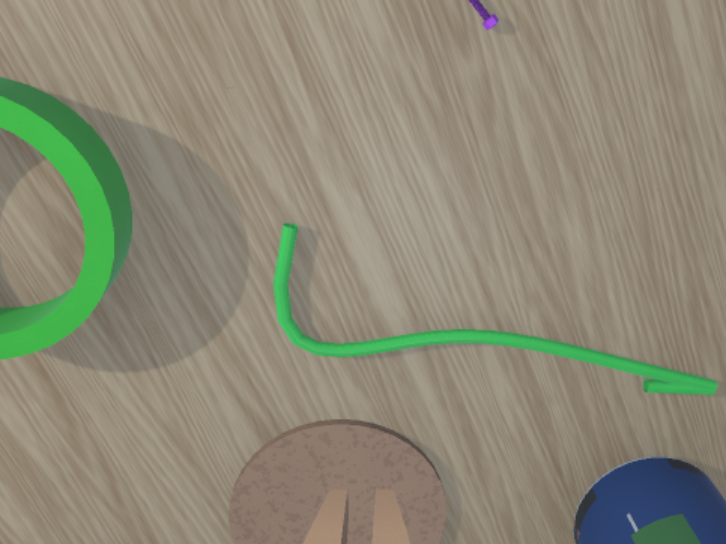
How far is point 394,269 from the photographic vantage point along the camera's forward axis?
11.78 inches

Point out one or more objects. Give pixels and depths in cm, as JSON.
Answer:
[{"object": "bolt", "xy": [480, 8], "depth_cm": 26.2}, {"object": "coaster", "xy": [302, 481], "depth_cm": 32.8}]

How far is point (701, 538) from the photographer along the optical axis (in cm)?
28.1

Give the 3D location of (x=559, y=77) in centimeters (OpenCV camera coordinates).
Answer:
(7.0, -6.9, 27.4)

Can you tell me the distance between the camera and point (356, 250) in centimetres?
29.6

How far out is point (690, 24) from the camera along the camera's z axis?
26.9cm

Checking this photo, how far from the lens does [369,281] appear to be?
0.987 ft

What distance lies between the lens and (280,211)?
0.951 ft

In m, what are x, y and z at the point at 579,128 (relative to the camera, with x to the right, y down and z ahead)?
(0.079, -0.053, 0.281)

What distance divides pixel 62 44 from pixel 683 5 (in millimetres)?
213

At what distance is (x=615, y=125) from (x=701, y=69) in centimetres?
3.6

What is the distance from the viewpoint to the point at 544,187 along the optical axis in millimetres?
289

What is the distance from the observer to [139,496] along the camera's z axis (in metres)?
0.333
